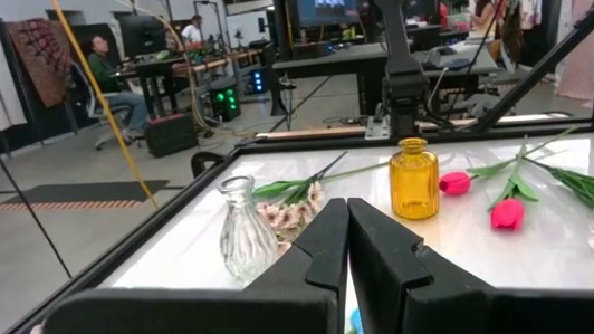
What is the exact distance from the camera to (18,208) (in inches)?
128.13

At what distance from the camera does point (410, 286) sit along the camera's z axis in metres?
0.059

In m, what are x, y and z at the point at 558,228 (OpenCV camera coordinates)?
(0.297, 0.070, 0.394)

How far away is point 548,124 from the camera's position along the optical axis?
69.3 cm

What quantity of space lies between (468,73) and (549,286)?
976 mm

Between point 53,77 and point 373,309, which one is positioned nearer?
point 373,309

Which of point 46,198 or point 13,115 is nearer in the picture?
point 46,198

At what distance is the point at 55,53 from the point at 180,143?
268.6 cm

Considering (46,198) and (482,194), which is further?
(46,198)

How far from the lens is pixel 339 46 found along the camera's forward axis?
4.894ft

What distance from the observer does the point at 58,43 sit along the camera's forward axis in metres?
5.213

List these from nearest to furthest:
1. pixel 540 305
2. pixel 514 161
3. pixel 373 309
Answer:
1. pixel 540 305
2. pixel 373 309
3. pixel 514 161

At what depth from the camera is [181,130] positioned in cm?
414.9

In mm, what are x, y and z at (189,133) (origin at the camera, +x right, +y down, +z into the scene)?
(-1229, -386, 4199)

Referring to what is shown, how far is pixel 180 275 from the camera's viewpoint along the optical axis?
42.6cm

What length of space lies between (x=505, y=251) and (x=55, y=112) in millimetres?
6249

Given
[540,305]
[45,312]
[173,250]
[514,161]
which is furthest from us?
[514,161]

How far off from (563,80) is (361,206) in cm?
482.0

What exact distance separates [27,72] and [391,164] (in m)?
5.986

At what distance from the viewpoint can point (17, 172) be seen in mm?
4345

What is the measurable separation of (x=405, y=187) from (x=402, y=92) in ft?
1.026

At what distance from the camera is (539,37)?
4236 mm

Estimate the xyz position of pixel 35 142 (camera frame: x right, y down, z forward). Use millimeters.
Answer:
(-3625, -344, 5143)
